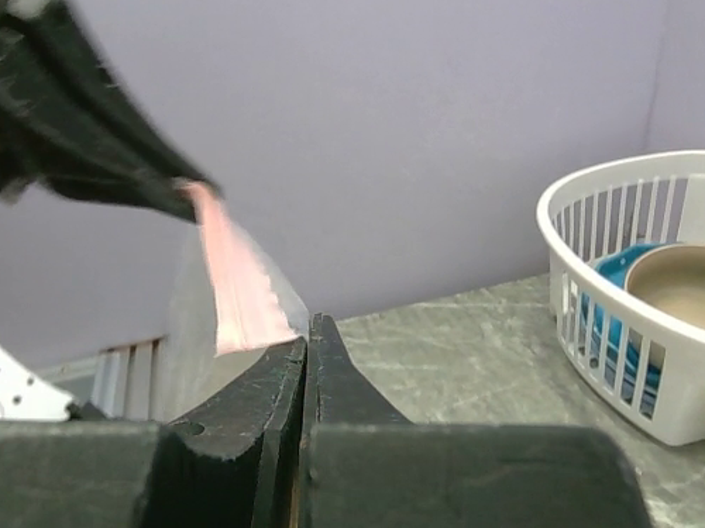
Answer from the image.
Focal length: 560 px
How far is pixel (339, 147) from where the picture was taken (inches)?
Close to 26.7 inches.
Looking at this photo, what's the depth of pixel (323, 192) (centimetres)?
70.1 centimetres, roughly.
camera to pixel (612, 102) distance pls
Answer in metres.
0.771 metres or so.
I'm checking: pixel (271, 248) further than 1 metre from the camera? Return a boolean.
false
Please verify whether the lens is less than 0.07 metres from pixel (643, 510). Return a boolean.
true
